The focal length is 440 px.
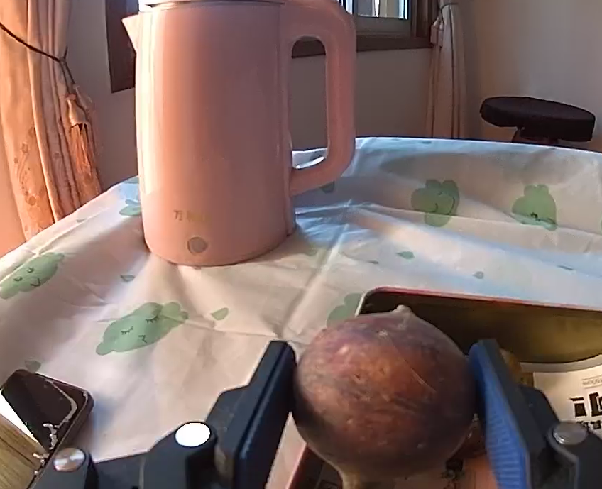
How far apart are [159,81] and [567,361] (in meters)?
0.330

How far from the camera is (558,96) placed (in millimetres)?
2054

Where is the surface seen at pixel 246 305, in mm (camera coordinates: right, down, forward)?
(-38, 41, 293)

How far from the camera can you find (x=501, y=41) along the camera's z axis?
6.990 feet

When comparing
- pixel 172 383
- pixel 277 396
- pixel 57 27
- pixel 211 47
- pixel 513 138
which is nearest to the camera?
pixel 277 396

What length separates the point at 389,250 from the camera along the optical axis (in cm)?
34.5

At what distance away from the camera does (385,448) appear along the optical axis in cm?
8.7

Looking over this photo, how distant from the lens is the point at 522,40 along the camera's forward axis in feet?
6.726

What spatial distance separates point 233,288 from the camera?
31.6cm

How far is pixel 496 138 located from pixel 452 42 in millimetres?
608

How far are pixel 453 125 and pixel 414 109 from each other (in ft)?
0.832

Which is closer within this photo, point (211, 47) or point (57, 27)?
point (211, 47)

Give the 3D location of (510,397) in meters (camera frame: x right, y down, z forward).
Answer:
(0.044, 0.034, 0.082)

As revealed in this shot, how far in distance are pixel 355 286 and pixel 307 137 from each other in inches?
51.91

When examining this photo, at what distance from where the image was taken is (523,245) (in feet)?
1.074

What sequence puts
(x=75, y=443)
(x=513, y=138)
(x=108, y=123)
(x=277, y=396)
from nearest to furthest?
(x=277, y=396) < (x=75, y=443) < (x=108, y=123) < (x=513, y=138)

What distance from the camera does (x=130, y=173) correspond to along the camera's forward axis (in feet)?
3.429

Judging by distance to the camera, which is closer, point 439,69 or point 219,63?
point 219,63

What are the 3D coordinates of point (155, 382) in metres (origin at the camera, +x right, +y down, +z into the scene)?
(-0.087, 0.078, 0.234)

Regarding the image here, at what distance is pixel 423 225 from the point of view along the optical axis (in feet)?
1.194

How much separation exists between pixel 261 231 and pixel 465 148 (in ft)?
0.715

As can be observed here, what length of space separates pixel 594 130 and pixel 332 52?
2372mm

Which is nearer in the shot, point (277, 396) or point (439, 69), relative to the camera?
point (277, 396)
